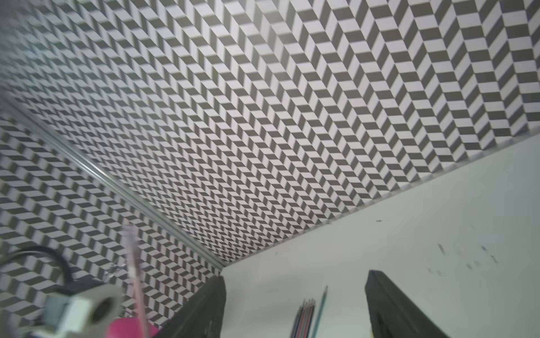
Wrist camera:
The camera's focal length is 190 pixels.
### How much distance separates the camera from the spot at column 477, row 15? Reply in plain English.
I'd say 30.0cm.

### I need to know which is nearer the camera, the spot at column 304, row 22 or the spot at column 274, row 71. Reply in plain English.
Pretty sure it's the spot at column 304, row 22.

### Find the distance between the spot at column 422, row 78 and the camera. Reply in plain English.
Close to 35.8cm.

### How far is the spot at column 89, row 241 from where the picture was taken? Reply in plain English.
The camera is 57.6cm from the spot at column 89, row 241.

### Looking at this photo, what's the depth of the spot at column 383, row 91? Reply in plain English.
I'd estimate 38.1cm.

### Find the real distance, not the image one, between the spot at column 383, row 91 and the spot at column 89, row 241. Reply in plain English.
I'd say 89.2cm.

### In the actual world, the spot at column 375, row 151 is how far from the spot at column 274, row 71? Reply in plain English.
About 28.4cm apart.

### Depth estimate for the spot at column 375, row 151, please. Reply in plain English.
Its depth is about 44.8cm.

